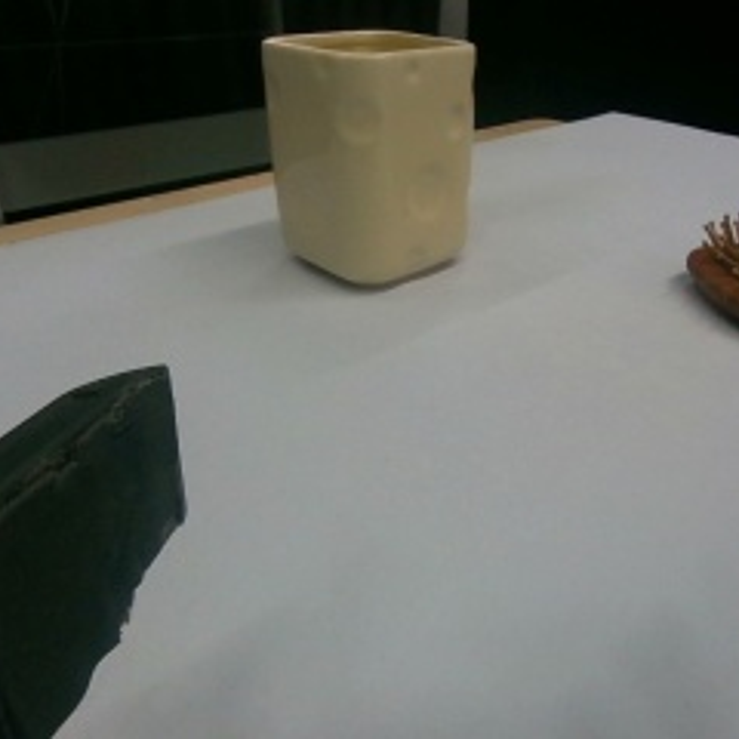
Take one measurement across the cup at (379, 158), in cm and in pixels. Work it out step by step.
True size: about 9.9 cm
Edges: (272, 158), (469, 158)
Size in the image = 469 - 272 = 197 px
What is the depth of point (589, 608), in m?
0.177
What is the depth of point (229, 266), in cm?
36.0
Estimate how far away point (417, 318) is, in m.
0.315
